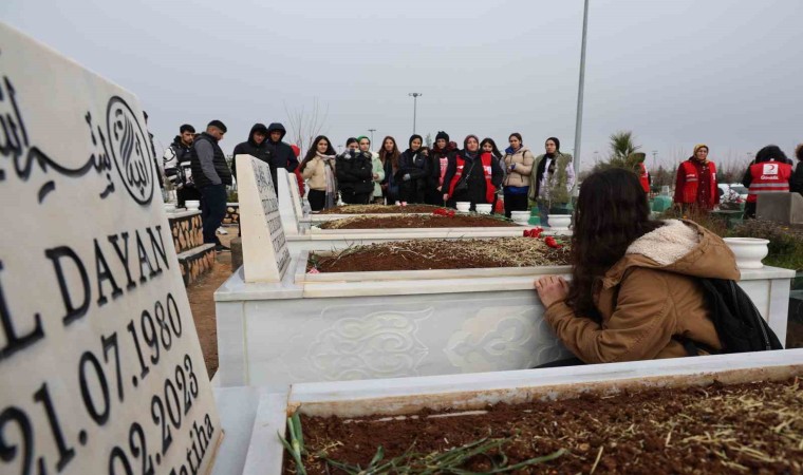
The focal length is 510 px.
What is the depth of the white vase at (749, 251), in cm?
275.2
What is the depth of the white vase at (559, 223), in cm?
457.8
